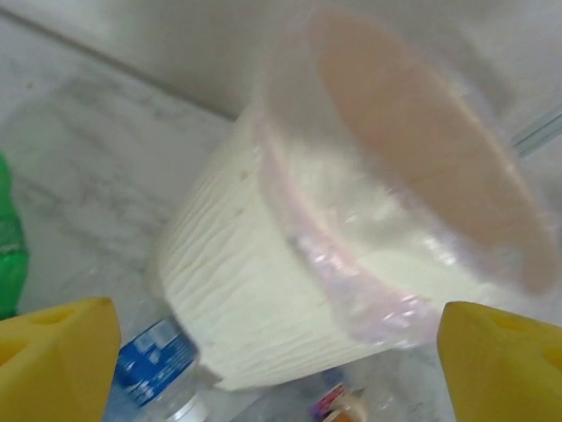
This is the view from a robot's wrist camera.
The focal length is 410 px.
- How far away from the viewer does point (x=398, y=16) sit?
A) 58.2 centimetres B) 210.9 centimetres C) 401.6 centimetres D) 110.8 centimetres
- A
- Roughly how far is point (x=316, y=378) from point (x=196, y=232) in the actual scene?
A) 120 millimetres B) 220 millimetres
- B
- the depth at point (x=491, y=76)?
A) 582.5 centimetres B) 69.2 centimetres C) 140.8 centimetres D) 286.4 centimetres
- B
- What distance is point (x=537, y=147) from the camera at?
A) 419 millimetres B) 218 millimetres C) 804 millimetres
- C
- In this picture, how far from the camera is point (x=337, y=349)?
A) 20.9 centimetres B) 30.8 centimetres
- B
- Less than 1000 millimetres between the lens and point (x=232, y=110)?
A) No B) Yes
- B
